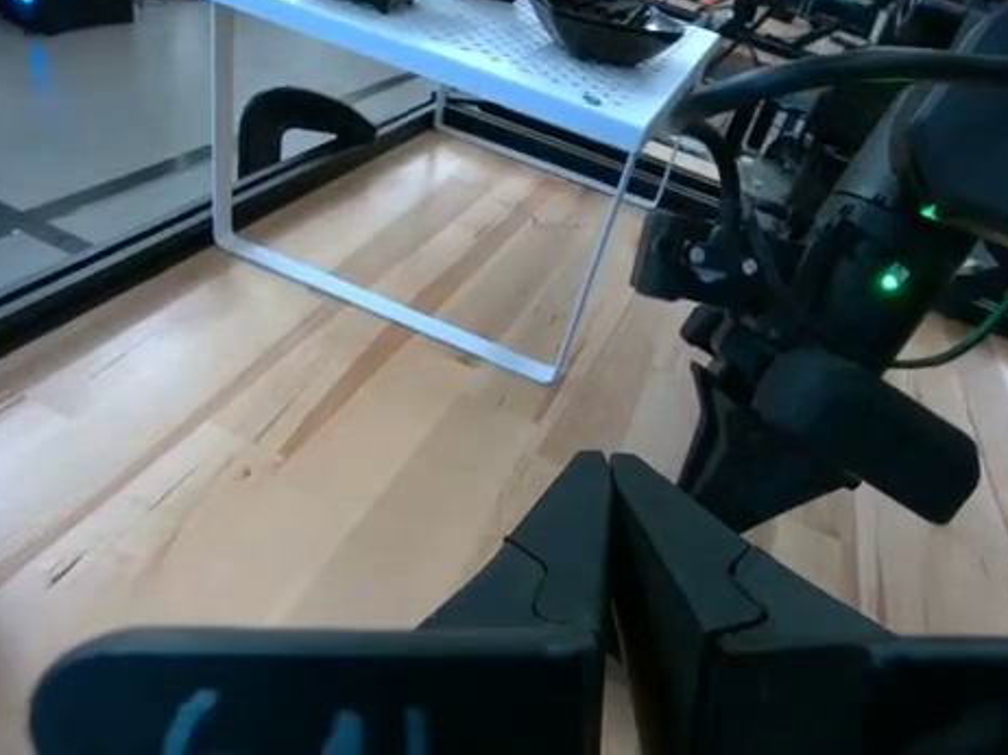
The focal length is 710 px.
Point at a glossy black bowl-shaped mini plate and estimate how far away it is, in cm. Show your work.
Position in the image: (603, 25)
Endpoints: (535, 11), (676, 40)
Size in pixels = sqrt((676 - 535)**2 + (40 - 11)**2) = 144 px
Actual size ~ 7.8 cm
Depth = focal length * actual size / size in pixels = 710 * 7.8 / 144 = 38.5 cm
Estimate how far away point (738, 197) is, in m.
0.252
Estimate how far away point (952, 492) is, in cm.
20.2
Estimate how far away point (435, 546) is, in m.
0.298
